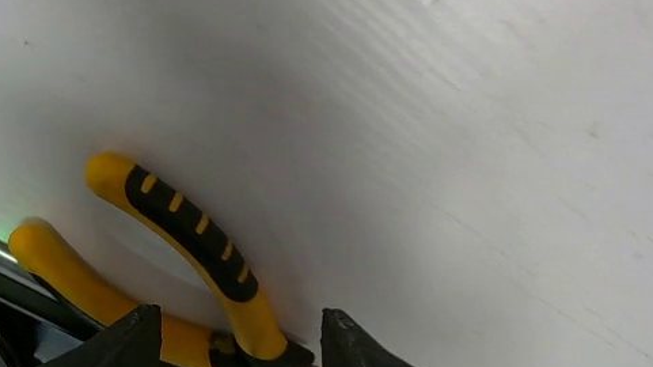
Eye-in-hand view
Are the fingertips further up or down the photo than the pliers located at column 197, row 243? down
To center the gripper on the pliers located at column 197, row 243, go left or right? left
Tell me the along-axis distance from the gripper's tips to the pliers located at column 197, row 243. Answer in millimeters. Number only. 17
